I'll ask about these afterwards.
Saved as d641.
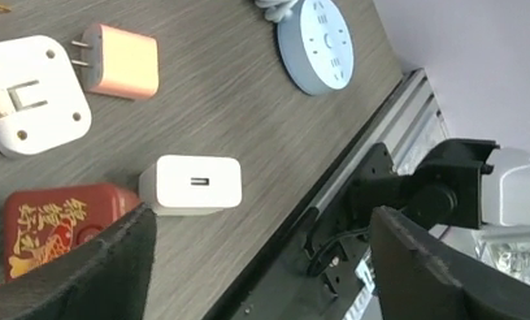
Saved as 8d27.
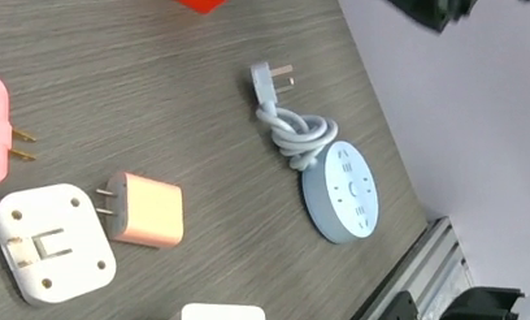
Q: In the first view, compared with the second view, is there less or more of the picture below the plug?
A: more
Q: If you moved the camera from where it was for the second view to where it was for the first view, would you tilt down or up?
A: down
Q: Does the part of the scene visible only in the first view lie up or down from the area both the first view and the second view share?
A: down
